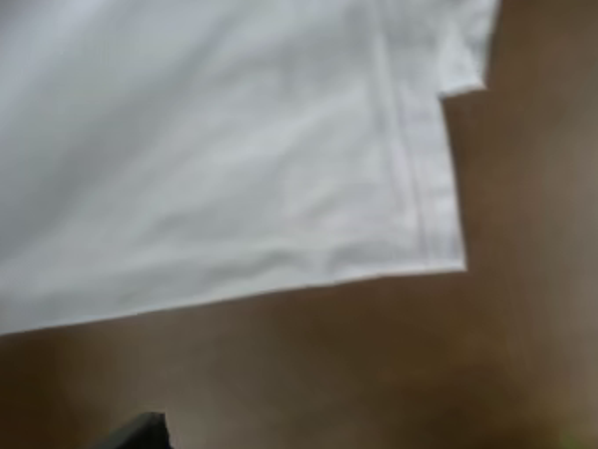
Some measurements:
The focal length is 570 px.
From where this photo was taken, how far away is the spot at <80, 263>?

Approximately 33.5cm

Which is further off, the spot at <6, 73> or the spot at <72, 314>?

The spot at <72, 314>

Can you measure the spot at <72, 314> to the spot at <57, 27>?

Approximately 15.9cm

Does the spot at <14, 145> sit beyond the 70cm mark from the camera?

No

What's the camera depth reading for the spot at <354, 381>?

Approximately 35.0cm

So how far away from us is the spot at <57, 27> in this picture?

Approximately 28.1cm

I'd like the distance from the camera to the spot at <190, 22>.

Approximately 27.2cm

